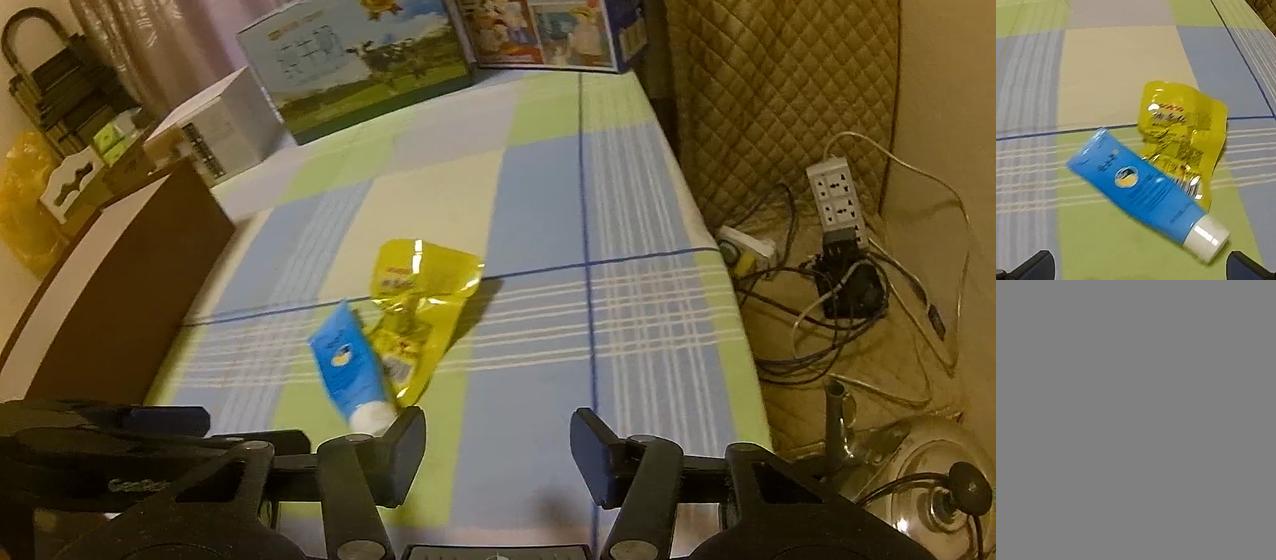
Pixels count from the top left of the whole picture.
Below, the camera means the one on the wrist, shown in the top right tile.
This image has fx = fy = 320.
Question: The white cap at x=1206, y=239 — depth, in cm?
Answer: 19.7 cm.

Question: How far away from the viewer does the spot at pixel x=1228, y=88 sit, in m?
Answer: 0.337 m.

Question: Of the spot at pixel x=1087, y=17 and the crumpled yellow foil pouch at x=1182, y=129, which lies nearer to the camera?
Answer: The crumpled yellow foil pouch at x=1182, y=129.

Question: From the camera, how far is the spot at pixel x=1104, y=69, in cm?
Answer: 34.2 cm.

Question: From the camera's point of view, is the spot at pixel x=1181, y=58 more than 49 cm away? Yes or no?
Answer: No.

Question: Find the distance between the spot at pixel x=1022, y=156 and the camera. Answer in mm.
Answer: 265 mm.

